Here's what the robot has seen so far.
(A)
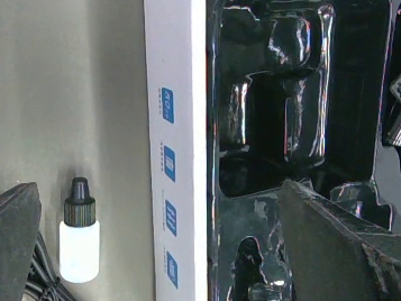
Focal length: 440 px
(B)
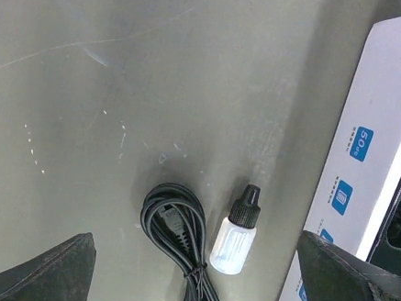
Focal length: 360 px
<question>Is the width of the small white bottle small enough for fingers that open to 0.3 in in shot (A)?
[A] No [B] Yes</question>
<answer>[A]</answer>
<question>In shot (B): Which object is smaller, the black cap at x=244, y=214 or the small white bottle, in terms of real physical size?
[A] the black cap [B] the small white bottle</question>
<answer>[A]</answer>
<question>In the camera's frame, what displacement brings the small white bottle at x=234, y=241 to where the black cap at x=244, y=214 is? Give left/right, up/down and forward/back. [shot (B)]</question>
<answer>0.2 in right, 0.6 in up and 0.2 in back</answer>
